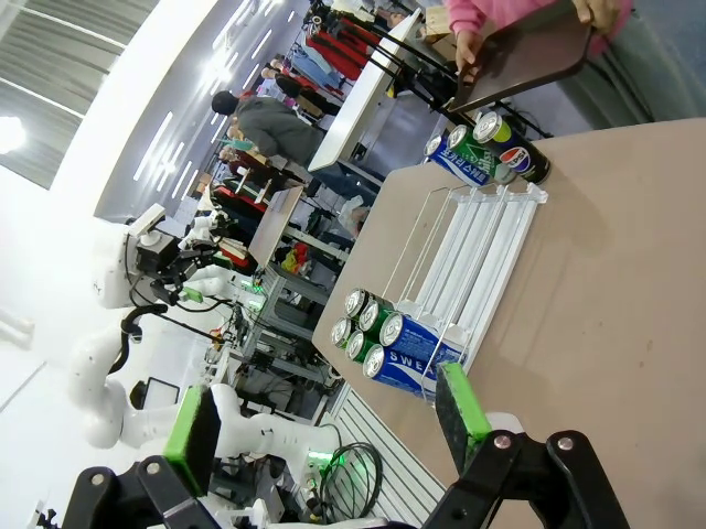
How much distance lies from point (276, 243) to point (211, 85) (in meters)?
3.544

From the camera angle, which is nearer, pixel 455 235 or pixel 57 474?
pixel 455 235

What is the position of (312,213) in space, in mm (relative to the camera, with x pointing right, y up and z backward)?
(-414, 617, -4001)

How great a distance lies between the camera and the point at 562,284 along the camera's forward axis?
0.496 m

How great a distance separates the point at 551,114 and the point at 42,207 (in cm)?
491.5

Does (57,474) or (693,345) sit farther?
(57,474)

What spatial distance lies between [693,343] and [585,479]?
0.363m

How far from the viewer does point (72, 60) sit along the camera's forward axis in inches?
138.79

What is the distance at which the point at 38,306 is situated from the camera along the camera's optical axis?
138.96 inches

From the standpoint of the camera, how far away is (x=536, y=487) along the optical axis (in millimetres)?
91

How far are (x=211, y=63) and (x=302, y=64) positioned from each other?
4.413 feet

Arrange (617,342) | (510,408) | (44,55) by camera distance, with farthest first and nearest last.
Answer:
1. (44,55)
2. (510,408)
3. (617,342)

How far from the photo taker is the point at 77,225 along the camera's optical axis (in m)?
3.737

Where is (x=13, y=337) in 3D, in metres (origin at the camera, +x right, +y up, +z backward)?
(-3.921, -0.731, -3.381)

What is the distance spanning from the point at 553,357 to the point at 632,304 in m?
0.125

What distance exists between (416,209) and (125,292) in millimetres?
686

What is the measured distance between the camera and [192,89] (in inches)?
187.66

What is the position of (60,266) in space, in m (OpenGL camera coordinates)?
(-3.290, 0.093, -3.650)

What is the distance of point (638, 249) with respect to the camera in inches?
15.87

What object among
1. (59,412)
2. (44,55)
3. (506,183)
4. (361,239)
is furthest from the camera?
(44,55)

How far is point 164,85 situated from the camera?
161.57 inches

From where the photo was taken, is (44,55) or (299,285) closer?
(299,285)

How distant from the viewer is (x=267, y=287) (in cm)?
282.8
